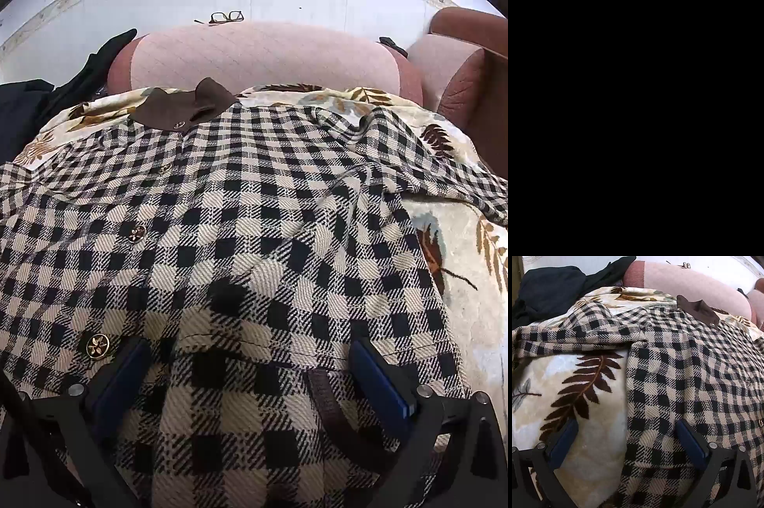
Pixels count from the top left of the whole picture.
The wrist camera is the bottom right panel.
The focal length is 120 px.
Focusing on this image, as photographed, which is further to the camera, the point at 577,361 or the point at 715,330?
the point at 715,330

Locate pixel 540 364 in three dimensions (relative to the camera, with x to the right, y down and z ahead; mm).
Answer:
(-142, -28, 131)

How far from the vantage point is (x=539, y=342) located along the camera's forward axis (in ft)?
0.390

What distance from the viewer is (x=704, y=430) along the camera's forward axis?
98 millimetres

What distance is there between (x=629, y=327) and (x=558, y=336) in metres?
0.101

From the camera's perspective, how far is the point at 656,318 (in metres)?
0.236

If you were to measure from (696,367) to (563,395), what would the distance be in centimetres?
16.5

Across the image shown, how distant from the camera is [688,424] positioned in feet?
0.308

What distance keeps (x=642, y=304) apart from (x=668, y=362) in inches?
11.49

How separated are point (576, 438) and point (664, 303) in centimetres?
47.1

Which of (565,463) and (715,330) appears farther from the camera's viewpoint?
(715,330)

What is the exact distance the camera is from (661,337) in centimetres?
17.3

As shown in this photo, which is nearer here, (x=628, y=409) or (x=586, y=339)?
(x=628, y=409)

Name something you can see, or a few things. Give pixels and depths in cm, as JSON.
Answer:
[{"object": "leaf-print blanket", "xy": [551, 411], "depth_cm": 10.1}]

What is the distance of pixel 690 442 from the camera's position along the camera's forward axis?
0.252 feet

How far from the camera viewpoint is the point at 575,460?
79 mm

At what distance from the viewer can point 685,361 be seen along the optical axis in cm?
15.1

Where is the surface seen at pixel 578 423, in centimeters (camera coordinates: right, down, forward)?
(-5.7, 4.1, 10.0)
